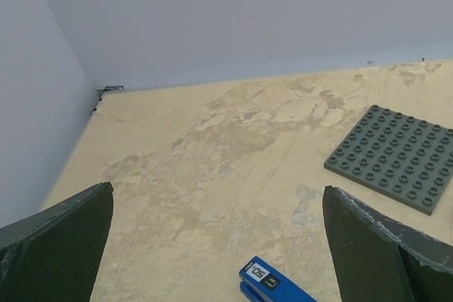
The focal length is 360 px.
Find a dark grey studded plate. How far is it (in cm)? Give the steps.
Location: (403, 156)
Endpoints: (352, 131), (452, 176)
Size in the image = √((452 - 352)² + (176 - 131)²) = 110 px
True size ≈ 12.4 cm
Depth = focal length × true size / size in the image = 360 × 12.4 / 110 = 40.6 cm
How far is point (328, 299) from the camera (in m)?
0.333
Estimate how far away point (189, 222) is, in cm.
42.3
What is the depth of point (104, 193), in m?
0.139
